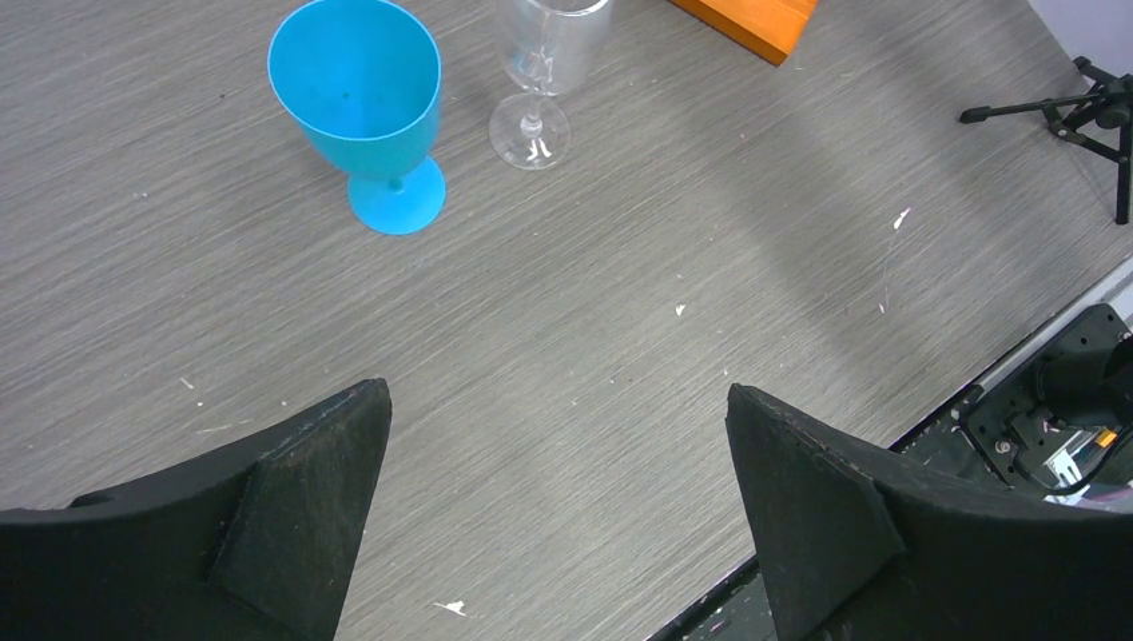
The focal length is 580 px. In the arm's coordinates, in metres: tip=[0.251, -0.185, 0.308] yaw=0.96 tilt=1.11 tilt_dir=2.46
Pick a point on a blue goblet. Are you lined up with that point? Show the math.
Blue goblet: at (352, 52)
Where the gripper would land if lowered vertically: (501, 436)
Error right in the picture ~ -0.099 m
Error up in the picture ~ 0.211 m
Picture right, in the arm's axes = (cos(yaw), sin(yaw)) = (cos(0.96), sin(0.96)) = (0.574, 0.819)
Picture up, in the arm's axes = (-sin(yaw), cos(yaw)) = (-0.819, 0.574)
Move = error right * picture right + error up * picture up = -0.099 * (0.574, 0.819) + 0.211 * (-0.819, 0.574) = (-0.230, 0.040) m
Target = tip + move = (0.251, -0.185) + (-0.230, 0.040) = (0.021, -0.145) m
Length of the move = sqrt((-0.230)**2 + 0.040**2) = 0.233 m
Lined up (within 0.02 m)? 0.233 >= 0.02, so no
